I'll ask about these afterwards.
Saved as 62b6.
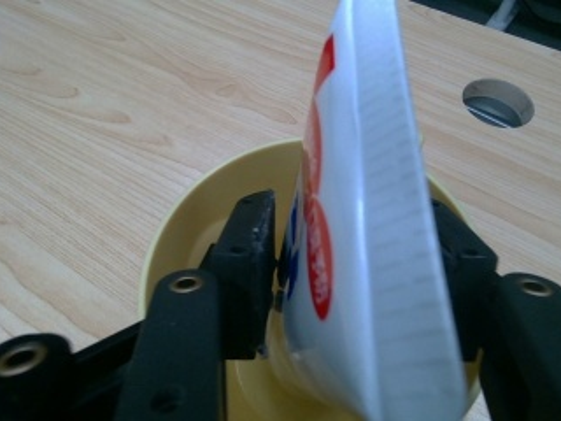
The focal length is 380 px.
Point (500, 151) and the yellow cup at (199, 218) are 209 mm apart.
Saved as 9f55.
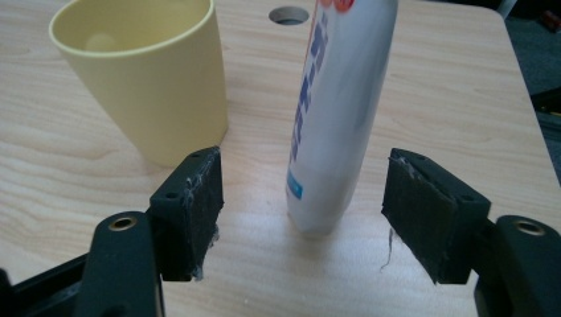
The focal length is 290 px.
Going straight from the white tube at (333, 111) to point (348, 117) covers 6 mm.
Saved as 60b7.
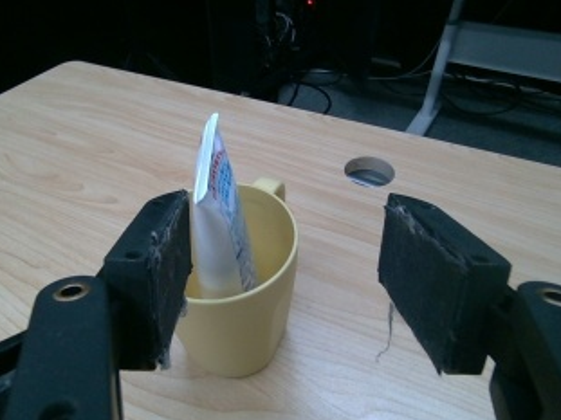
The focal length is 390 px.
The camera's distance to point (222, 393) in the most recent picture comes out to 246 mm.
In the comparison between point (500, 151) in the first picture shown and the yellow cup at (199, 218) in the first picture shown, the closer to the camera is the yellow cup at (199, 218) in the first picture shown.
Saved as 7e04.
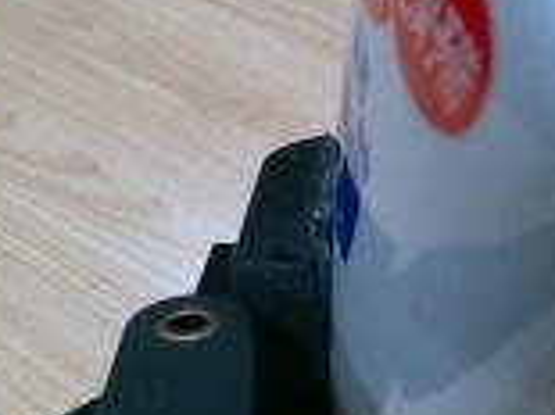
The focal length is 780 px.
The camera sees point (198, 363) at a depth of 72 mm.
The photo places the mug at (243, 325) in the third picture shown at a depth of 198 mm.
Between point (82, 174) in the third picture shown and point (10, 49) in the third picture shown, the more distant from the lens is point (10, 49) in the third picture shown.
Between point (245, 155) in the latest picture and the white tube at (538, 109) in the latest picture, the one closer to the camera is the white tube at (538, 109) in the latest picture.
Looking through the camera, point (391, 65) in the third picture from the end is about 288 mm away.
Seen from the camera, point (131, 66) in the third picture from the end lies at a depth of 135 mm.
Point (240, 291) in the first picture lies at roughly 76 mm from the camera.
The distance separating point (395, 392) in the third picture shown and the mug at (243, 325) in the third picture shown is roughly 117 mm.
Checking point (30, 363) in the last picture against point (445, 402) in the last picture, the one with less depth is point (445, 402) in the last picture.
